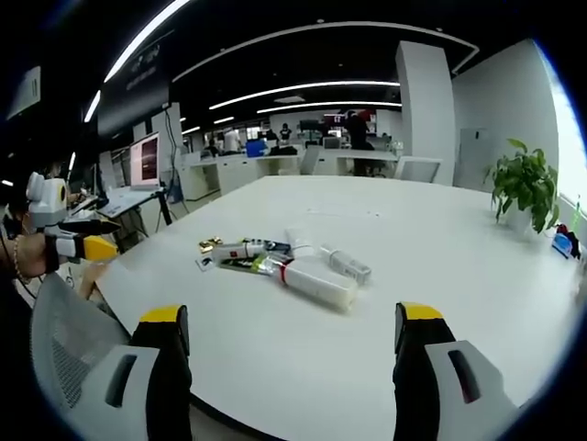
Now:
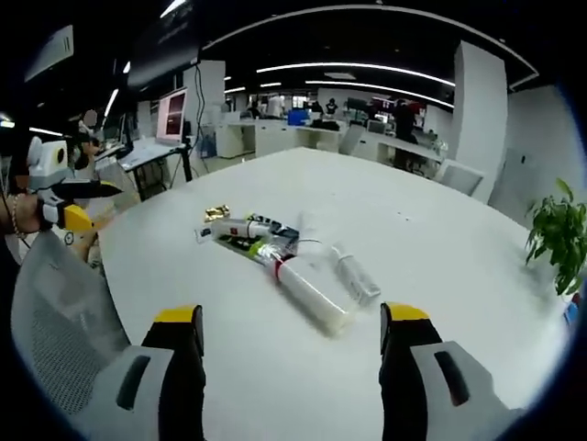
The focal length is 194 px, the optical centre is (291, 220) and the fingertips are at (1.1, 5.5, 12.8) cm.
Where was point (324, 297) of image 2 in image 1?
[328, 281]
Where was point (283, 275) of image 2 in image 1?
[289, 276]
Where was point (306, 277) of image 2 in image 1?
[309, 272]
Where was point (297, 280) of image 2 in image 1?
[303, 276]
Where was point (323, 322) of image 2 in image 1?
[334, 304]
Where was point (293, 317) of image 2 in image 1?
[305, 307]
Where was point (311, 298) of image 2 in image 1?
[318, 286]
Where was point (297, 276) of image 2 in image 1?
[301, 273]
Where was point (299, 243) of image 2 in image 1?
[293, 251]
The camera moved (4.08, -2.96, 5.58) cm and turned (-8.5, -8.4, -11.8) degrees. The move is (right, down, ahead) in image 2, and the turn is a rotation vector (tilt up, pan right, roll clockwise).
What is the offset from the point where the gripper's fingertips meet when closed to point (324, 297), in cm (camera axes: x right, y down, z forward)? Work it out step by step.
Same point in image 1: (328, 281)
Lens distortion: small
Without the rotation = (328, 281) rotated by (8.5, 8.4, 11.8) degrees = (346, 261)
Parallax in y = 261 - 297 = -36 px
Pixels from centre = 261 - 220 = 41 px
Depth = (focal length * move down - pixels from centre * move ahead) / parallax = (194 * (-2.96) - 41 * 5.58) / (-36) = (-574.24 - 228.78) / (-36) = -803.02 / (-36) = 22.3 cm
Right of the camera ~ 4.1 cm
Down from the camera ~ 9.4 cm
Offset = (right, down, depth) - fingertips = (4.1, 9.4, 22.3) - (1.1, 5.5, 12.8) = (3.0, 3.9, 9.5) cm
Is that point where the fingertips would close? no
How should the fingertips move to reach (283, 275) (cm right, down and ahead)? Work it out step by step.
Same point in image 1: (289, 276)
Lens distortion: small
Without the rotation = (289, 276) rotated by (8.5, 8.4, 11.8) degrees = (309, 248)
Parallax in y = 248 - 275 = -27 px
Pixels from centre = 248 - 220 = 28 px
Depth = (focal length * move down - pixels from centre * move ahead) / parallax = (194 * (-2.96) - 28 * 5.58) / (-27) = (-574.24 - 156.24) / (-27) = -730.48 / (-27) = 27.1 cm
Right of the camera ~ -1.0 cm
Down from the camera ~ 7.8 cm
Offset = (right, down, depth) - fingertips = (-1.0, 7.8, 27.1) - (1.1, 5.5, 12.8) = (-2.1, 2.3, 14.3) cm
Is that point where the fingertips would close? no
